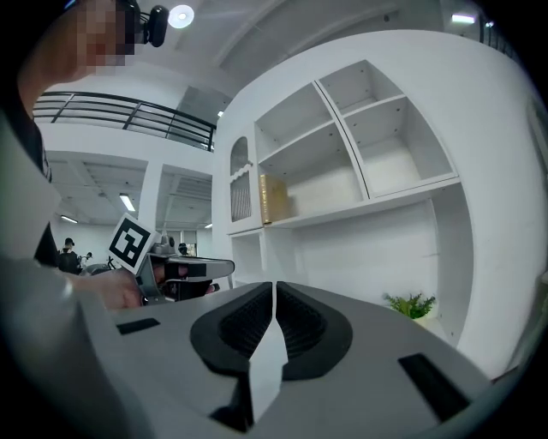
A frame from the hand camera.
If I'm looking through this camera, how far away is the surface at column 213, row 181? about 1916 mm
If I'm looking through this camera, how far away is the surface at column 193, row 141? about 2022 mm
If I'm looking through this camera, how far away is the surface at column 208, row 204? about 3617 mm
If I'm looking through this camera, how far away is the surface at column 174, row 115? about 1830 mm
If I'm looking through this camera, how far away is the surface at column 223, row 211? about 1550 mm
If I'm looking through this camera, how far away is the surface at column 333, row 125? about 402 mm
